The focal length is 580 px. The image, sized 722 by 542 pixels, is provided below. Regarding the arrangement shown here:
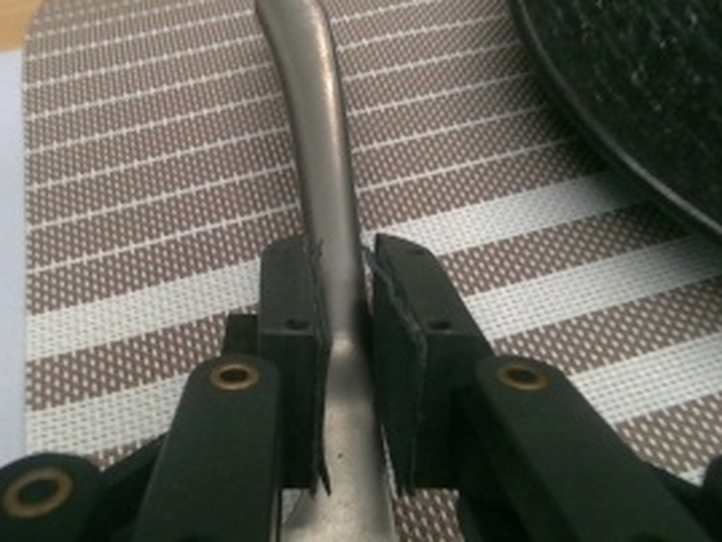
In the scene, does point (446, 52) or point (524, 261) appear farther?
point (446, 52)

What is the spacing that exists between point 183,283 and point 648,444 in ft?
0.322

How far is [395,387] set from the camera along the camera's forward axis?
8.4cm

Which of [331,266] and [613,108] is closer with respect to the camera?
[331,266]

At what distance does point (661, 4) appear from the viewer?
0.532 feet

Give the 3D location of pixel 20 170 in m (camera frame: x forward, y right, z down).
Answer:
(0.141, -0.089, -0.026)

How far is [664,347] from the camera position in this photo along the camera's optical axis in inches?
5.06

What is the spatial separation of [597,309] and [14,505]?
0.116 meters

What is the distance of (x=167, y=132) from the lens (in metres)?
0.150

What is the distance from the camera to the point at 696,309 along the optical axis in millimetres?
134

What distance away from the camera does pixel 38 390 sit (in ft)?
0.369

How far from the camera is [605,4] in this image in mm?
158

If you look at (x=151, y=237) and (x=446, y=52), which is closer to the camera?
(x=151, y=237)

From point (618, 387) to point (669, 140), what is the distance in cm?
5.3

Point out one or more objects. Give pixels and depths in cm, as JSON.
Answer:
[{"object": "striped placemat", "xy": [157, 170], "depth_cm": 14.3}, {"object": "metal utensil handle", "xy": [312, 130], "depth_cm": 12.6}, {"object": "black plate", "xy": [707, 79], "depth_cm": 14.9}]

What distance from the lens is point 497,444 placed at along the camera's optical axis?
0.064 m

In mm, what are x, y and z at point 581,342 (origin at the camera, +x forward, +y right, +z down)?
(128, 45, 14)

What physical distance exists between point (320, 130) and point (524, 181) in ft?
0.178
